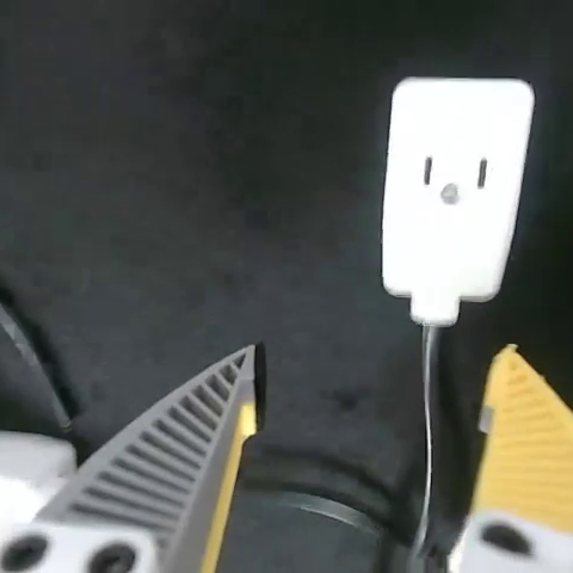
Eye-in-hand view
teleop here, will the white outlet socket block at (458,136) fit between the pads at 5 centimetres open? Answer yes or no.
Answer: Yes
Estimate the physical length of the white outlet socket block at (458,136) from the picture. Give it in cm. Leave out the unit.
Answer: 5.5
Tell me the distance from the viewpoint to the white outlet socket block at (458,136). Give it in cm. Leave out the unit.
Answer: 11.8
